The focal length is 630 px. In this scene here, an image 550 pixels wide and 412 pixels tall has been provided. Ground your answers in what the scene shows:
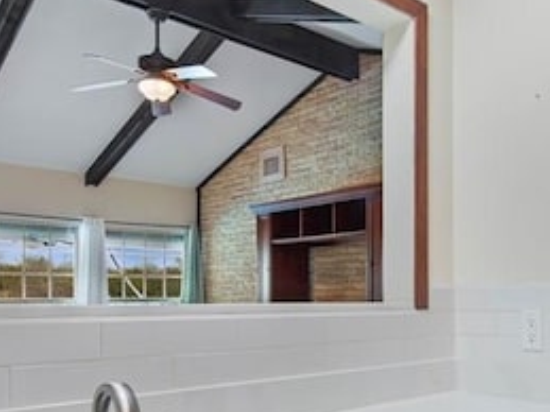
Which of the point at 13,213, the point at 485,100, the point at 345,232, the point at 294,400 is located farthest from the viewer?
the point at 13,213

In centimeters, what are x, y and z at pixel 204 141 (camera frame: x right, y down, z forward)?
(-69, -64, 704)

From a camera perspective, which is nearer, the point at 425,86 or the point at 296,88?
the point at 425,86

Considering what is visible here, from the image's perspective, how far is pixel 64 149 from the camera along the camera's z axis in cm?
678

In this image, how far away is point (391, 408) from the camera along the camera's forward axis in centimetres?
162

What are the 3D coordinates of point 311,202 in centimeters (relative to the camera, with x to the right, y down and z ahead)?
(37, -1, 607)

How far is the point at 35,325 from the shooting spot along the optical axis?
1238 mm

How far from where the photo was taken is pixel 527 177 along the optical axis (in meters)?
1.73

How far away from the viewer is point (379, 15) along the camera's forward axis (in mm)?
1902

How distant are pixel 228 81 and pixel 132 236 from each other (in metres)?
2.08

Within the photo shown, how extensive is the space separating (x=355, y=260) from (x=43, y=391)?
15.6 ft

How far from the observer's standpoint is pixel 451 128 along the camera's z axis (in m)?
1.97

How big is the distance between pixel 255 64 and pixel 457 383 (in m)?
4.74

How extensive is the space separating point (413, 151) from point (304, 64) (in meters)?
3.49

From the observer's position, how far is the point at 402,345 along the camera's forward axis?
5.75ft

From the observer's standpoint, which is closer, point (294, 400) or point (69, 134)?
point (294, 400)

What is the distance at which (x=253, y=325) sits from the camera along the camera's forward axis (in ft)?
4.94

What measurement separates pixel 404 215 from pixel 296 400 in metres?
0.67

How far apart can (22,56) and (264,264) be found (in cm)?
267

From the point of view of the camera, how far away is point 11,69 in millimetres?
5684

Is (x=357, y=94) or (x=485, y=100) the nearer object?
(x=485, y=100)

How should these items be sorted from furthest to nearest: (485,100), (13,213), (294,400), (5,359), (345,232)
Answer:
(13,213) → (345,232) → (485,100) → (294,400) → (5,359)

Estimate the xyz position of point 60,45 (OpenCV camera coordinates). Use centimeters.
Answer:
(-163, -122, 559)
